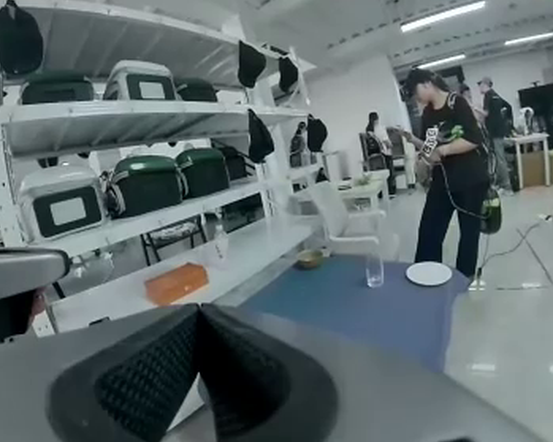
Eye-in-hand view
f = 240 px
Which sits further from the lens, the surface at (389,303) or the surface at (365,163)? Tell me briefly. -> The surface at (365,163), it's more distant.
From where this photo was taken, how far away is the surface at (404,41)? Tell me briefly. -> The surface at (404,41) sits about 382.1 cm away.
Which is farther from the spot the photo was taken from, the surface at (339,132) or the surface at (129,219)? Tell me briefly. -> It's the surface at (339,132).
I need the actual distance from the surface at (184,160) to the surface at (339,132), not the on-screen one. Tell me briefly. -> The distance is about 500.7 cm.
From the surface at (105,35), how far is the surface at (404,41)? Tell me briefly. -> I get 522.8 cm.
